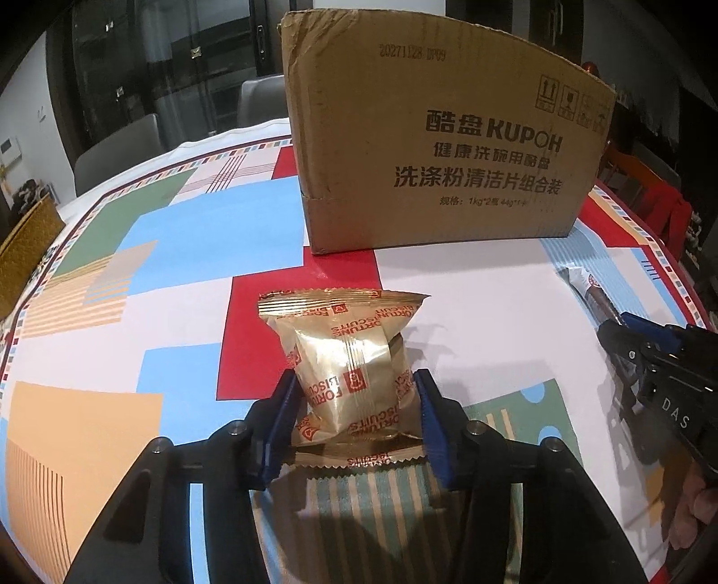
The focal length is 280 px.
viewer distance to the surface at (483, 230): 18.0 centimeters
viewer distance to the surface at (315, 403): 8.5 centimeters
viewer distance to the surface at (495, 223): 17.6 centimeters
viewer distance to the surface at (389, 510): 9.1 centimeters
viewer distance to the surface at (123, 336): 14.5 centimeters
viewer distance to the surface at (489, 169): 14.0 centimeters
